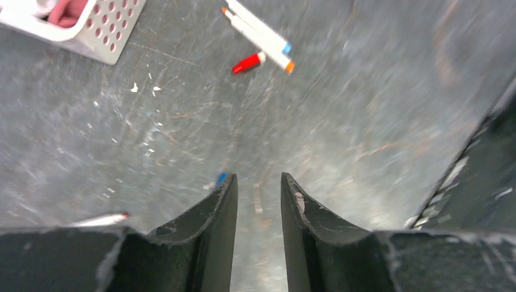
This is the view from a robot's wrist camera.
Q1. Distance, please: fingertips to the slim white pen @ (283, 61).
A1. From the fingertips, the distance to the slim white pen @ (283, 61) comes to 7.9 in.

